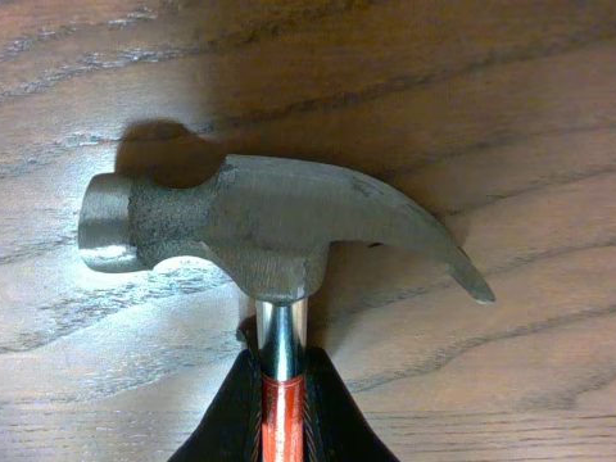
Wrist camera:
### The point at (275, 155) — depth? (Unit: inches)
Somewhere near 3 in.

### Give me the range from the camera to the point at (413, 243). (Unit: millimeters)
Roughly 75 mm.

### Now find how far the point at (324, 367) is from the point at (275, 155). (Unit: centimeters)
Best guess: 4 cm.

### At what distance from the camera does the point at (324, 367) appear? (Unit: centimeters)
I'd say 8 cm.

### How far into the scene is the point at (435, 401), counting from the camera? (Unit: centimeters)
Somewhere near 11 cm.

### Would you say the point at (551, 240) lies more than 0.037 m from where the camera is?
yep

